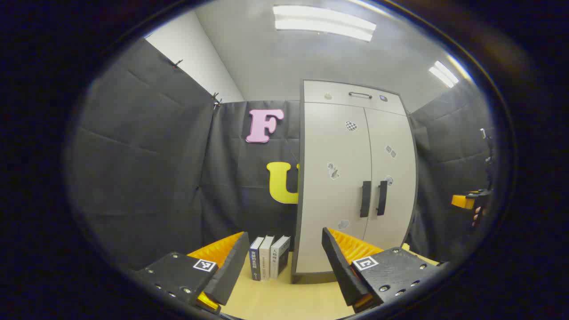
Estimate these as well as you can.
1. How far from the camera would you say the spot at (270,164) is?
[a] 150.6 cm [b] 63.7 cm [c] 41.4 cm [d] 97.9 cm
d
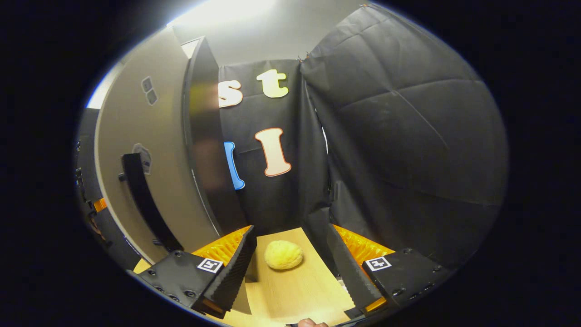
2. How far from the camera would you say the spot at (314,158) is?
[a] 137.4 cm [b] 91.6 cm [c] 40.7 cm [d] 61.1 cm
b
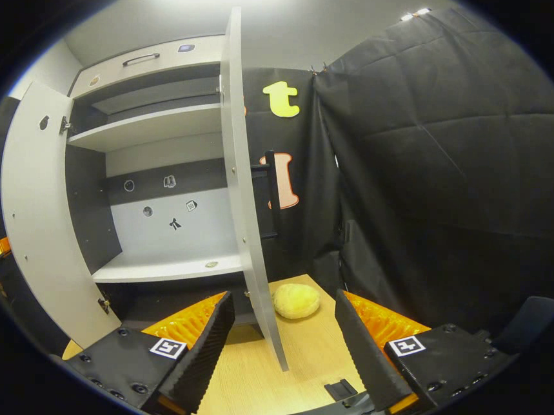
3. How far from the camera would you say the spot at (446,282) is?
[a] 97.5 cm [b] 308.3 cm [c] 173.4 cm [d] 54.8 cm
d
